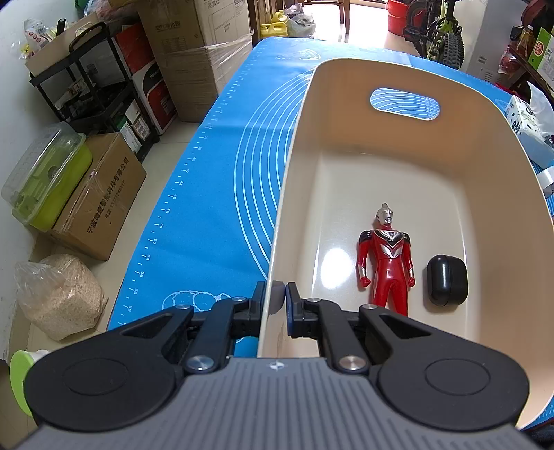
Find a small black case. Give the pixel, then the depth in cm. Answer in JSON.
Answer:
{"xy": [447, 285], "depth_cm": 19.2}

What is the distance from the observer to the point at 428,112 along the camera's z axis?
0.334 meters

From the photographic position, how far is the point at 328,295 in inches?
8.63

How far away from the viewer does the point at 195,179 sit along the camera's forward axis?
29.6cm

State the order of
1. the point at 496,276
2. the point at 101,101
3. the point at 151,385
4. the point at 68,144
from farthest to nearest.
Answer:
the point at 101,101, the point at 68,144, the point at 496,276, the point at 151,385

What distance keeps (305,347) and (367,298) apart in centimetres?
7.2

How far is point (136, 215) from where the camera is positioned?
2.705 ft

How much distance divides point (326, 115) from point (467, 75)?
0.480 m

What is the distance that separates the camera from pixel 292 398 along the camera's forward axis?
0.156 ft

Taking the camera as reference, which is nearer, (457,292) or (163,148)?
(457,292)

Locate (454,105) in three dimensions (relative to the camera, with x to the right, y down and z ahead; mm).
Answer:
(189, -130, 208)

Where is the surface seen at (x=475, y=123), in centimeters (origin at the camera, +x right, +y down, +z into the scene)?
(21.3, -11.1, 20.2)

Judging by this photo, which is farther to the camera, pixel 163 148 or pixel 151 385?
pixel 163 148

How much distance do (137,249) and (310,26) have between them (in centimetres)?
169.3

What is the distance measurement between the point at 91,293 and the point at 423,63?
107.5cm

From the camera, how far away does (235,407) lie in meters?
0.045

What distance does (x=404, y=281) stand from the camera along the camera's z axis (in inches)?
8.02

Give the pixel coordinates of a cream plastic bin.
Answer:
[298, 145]

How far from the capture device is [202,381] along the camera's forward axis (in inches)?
2.04
